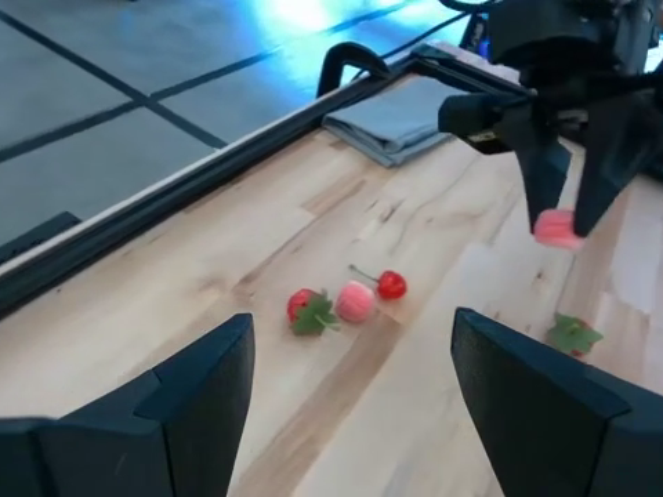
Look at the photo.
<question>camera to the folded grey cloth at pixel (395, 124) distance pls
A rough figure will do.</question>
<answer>56 cm</answer>
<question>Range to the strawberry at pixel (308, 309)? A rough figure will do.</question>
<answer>32 cm</answer>
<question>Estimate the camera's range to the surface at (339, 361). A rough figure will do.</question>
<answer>33 cm</answer>
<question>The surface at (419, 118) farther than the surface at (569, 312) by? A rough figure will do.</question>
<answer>18 cm</answer>
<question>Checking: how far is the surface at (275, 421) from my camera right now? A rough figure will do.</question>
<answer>29 cm</answer>
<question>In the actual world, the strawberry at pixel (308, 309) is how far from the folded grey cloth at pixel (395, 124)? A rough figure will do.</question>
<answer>32 cm</answer>
